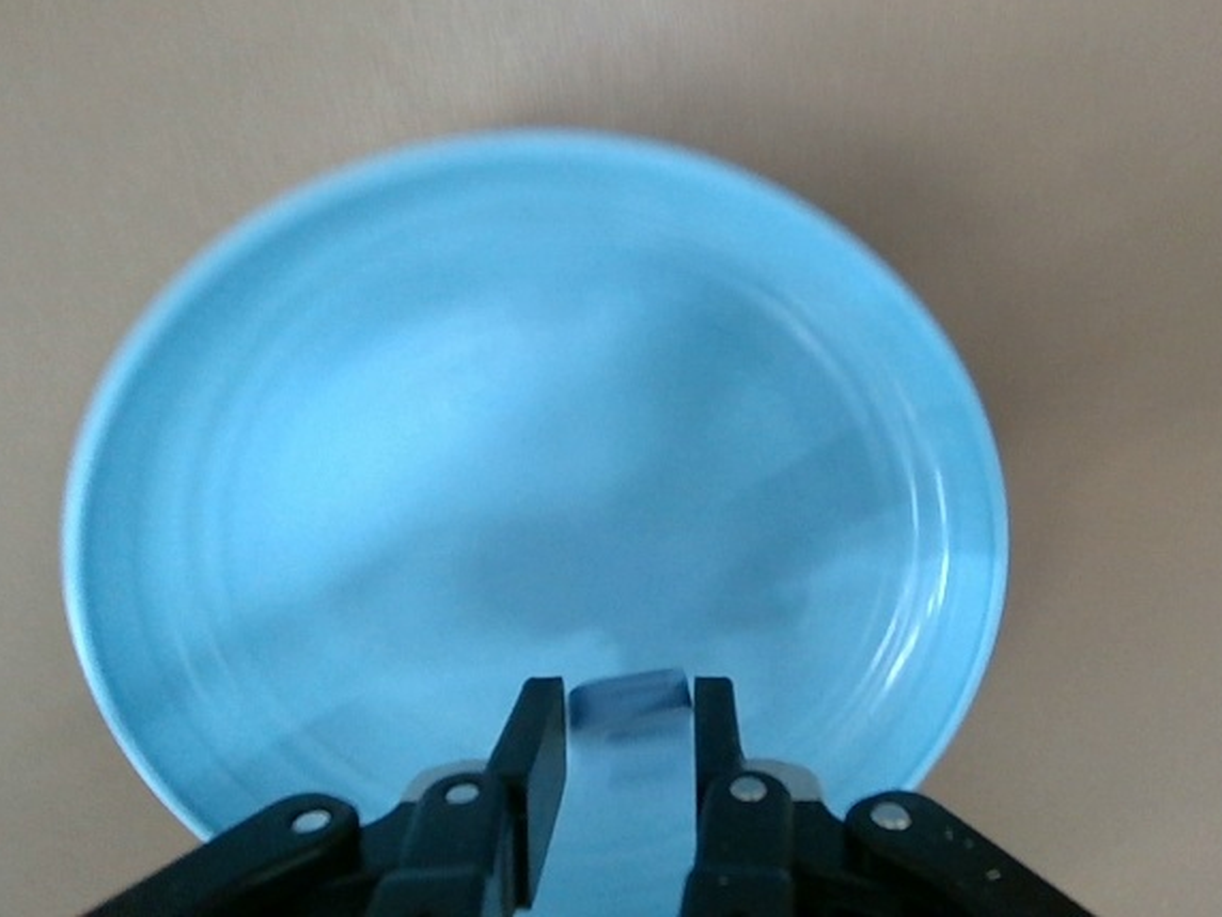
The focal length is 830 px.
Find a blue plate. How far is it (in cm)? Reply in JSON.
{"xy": [505, 409], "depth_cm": 18.3}
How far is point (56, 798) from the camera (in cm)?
20.8
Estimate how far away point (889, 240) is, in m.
0.19
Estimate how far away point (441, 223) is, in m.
0.16
